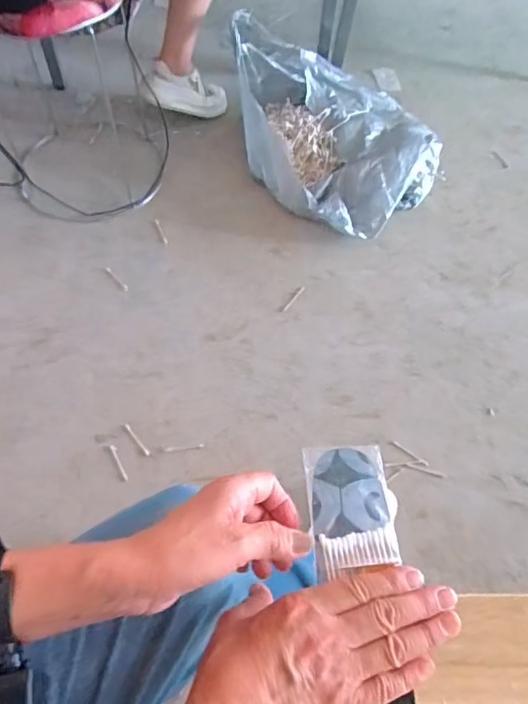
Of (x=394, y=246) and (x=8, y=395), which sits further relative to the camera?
(x=394, y=246)

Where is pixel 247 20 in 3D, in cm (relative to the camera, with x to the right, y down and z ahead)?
(-3.7, -74.4, 113.6)

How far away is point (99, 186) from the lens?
130.5 centimetres

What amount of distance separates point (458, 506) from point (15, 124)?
151.3cm

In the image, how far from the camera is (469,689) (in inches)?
13.41

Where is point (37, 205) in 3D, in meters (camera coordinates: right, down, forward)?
(-0.535, -0.346, 1.201)

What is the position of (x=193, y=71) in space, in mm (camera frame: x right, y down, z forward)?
(-177, -702, 1267)

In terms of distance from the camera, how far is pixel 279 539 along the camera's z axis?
1.152ft

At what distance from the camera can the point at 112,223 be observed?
119.8cm

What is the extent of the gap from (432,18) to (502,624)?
5.726 ft

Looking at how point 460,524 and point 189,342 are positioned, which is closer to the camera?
point 460,524

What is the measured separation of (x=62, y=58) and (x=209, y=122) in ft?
1.916

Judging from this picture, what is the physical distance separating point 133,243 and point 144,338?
0.258m

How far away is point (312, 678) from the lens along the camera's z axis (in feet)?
1.028

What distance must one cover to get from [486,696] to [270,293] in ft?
2.852

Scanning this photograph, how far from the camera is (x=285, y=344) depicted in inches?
41.96

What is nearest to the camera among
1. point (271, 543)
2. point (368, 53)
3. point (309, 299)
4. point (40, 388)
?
point (271, 543)

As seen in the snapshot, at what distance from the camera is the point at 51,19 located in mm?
812

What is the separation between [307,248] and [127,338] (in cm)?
45.3

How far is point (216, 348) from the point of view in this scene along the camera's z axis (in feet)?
3.477

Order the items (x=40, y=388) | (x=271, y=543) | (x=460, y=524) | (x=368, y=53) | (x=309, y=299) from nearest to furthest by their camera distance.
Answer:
1. (x=271, y=543)
2. (x=460, y=524)
3. (x=40, y=388)
4. (x=309, y=299)
5. (x=368, y=53)

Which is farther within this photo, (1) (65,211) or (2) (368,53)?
(2) (368,53)

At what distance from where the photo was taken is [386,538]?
0.384 metres
